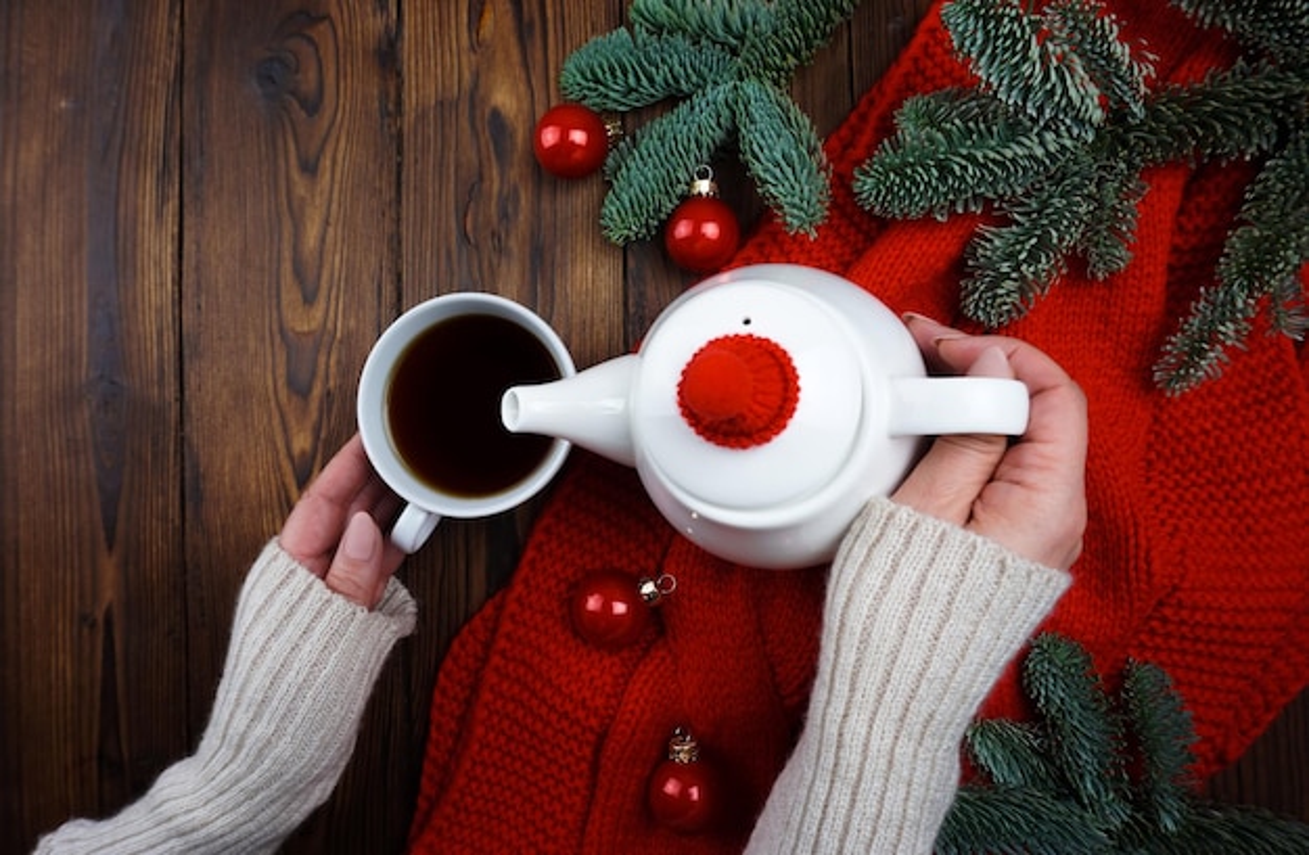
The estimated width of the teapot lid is 0.090 metres.
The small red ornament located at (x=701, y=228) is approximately 0.036 metres in width.
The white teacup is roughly 0.104 metres across.
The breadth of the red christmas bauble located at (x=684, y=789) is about 0.036 metres.
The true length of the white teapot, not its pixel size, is 0.201 metres.
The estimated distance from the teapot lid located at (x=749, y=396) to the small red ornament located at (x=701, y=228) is 0.187 metres.
